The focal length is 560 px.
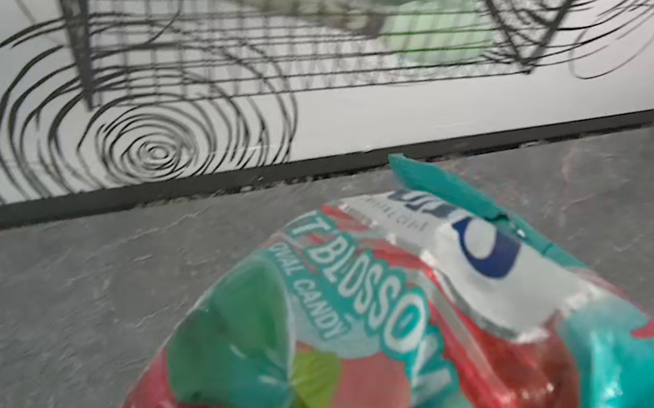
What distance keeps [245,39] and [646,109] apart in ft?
2.006

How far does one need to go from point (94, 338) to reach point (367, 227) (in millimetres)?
484

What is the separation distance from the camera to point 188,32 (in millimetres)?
514

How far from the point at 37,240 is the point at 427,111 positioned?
0.438 meters

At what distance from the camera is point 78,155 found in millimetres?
600

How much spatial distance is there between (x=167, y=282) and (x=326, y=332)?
1.613 feet

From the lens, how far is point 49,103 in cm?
54.3

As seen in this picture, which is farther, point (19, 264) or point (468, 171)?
point (468, 171)

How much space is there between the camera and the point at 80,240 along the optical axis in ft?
1.910

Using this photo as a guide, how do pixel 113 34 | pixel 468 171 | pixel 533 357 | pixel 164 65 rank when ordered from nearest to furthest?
1. pixel 533 357
2. pixel 113 34
3. pixel 164 65
4. pixel 468 171

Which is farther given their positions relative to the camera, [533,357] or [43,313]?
[43,313]

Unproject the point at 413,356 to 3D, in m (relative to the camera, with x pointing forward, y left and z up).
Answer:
(0.094, -0.015, -0.024)

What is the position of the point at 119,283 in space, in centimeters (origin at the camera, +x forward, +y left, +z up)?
(56.5, 19.3, -6.8)

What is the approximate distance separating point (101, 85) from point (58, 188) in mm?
143

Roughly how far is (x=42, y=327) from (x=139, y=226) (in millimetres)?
118

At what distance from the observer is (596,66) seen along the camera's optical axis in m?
0.691

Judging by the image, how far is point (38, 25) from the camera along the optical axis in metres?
0.475

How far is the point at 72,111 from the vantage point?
0.556 metres

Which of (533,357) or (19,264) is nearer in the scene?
(533,357)

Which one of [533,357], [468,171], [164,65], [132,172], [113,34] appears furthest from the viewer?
[468,171]

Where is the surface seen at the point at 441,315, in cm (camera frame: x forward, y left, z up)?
(9.7, -2.1, -1.8)

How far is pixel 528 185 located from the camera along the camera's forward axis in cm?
68.0

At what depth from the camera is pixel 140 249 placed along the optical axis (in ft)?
1.914
